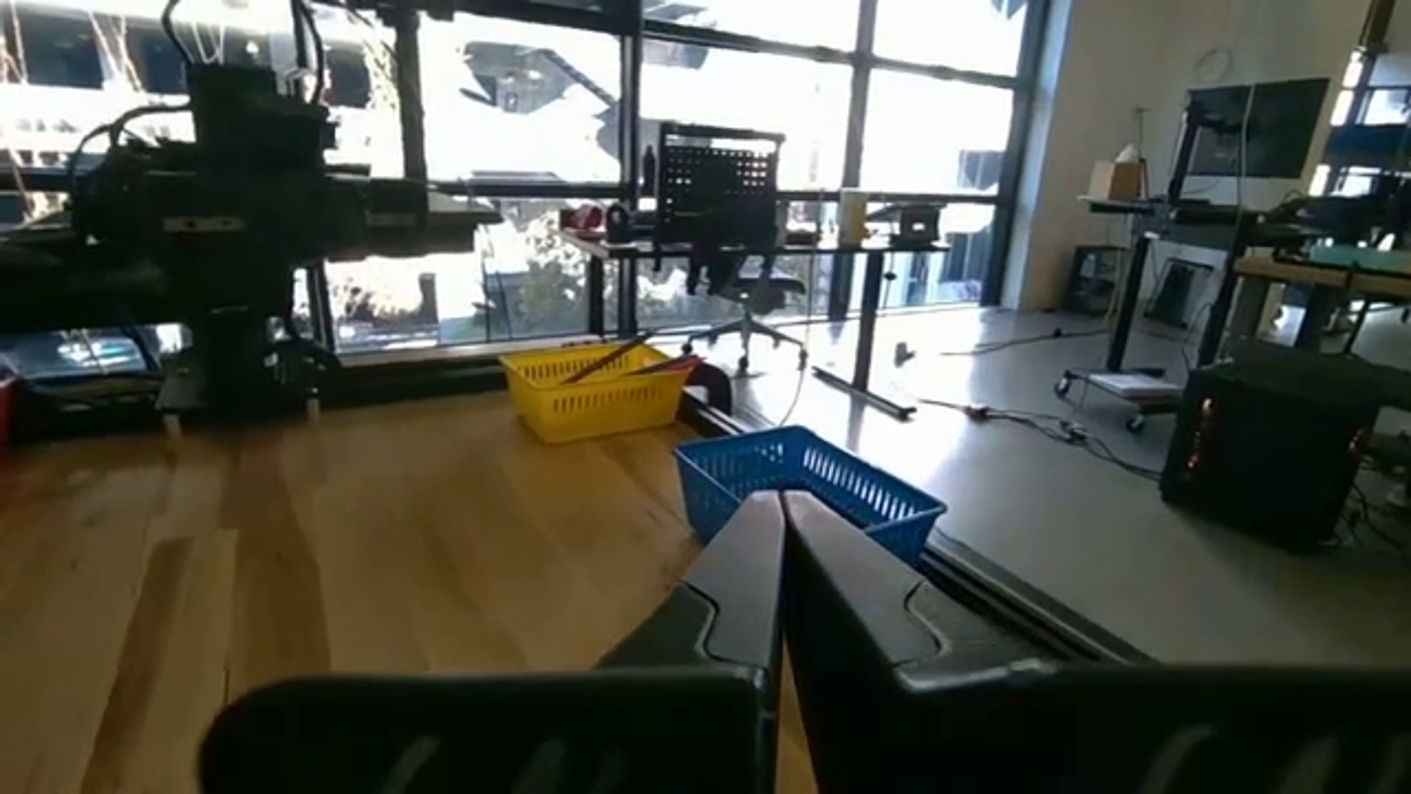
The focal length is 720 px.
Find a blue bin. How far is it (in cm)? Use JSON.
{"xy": [781, 459], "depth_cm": 52.7}
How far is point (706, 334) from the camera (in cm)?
398.3
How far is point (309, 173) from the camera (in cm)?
52.3
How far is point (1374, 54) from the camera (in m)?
3.709
